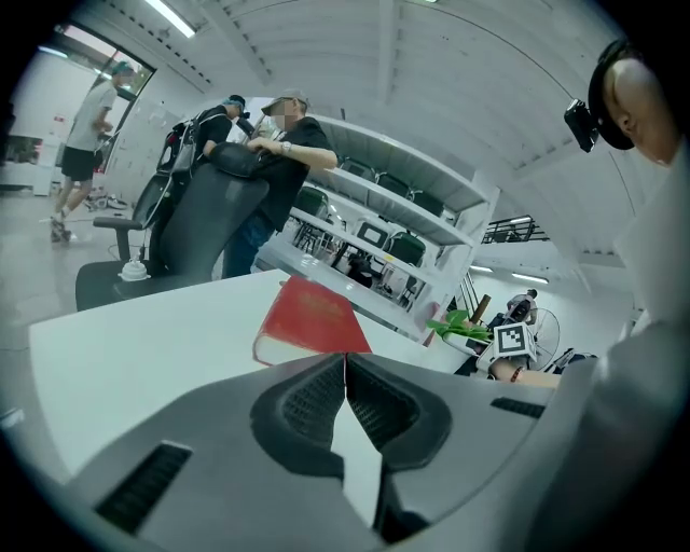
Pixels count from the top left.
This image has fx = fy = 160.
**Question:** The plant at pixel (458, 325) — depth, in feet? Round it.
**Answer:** 1 foot.

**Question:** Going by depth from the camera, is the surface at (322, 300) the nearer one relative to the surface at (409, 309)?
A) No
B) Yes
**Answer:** B

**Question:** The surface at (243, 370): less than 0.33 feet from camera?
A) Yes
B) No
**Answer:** B

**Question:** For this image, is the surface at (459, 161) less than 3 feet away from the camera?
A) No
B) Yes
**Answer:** A

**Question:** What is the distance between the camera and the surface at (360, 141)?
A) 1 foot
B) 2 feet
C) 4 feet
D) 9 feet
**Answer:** C

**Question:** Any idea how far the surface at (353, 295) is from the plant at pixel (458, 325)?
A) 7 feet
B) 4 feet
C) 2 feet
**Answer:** B

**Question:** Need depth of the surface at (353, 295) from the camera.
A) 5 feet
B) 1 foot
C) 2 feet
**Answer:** A

